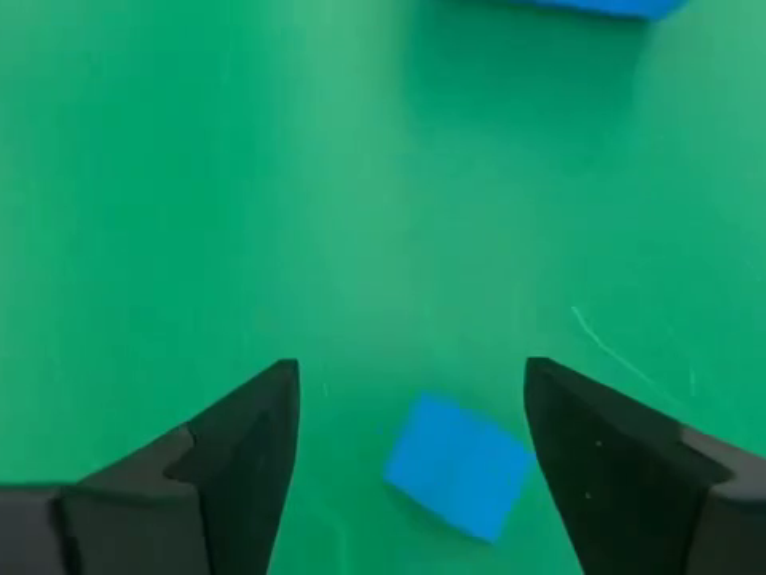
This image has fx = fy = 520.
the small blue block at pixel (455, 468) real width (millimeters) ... 41
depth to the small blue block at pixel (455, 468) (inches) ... 6.4
